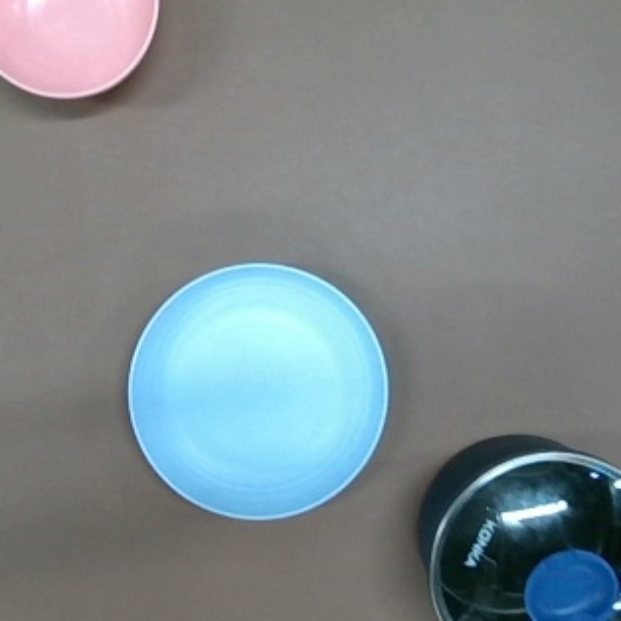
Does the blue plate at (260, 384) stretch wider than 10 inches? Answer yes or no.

no

